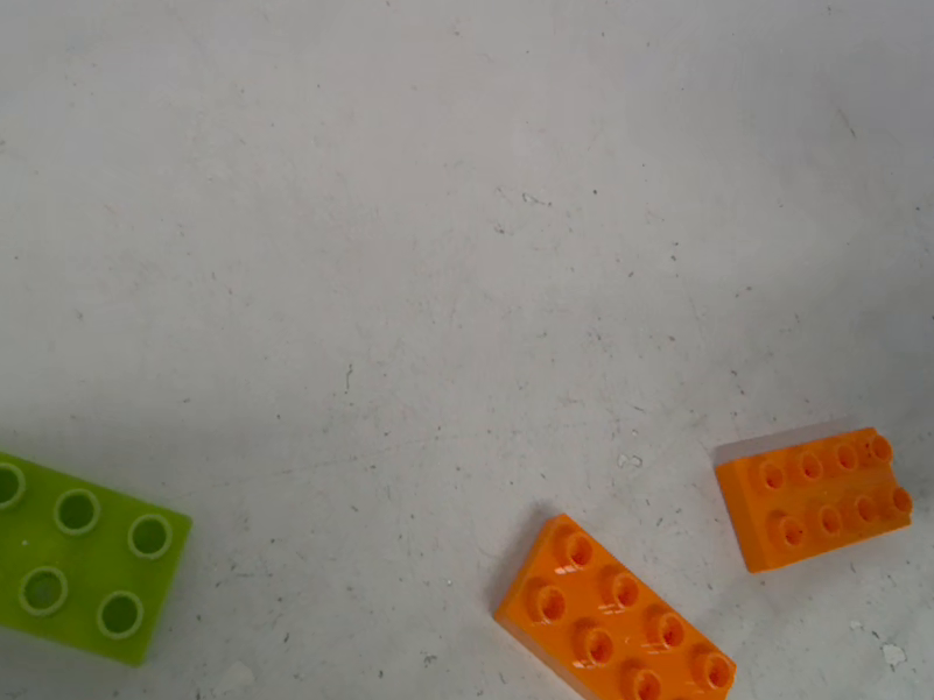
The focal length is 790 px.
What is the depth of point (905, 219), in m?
0.319
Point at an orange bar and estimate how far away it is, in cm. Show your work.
Location: (585, 616)
Endpoints: (582, 693), (662, 603)
Apparent span = √((662 − 582)² + (693 − 603)²) = 120 px
True span ≈ 3.2 cm
Distance from the camera = focal length × true span ÷ apparent span = 790 × 3.2 ÷ 120 = 21.1 cm
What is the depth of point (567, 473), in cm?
22.5
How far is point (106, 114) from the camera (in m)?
0.214
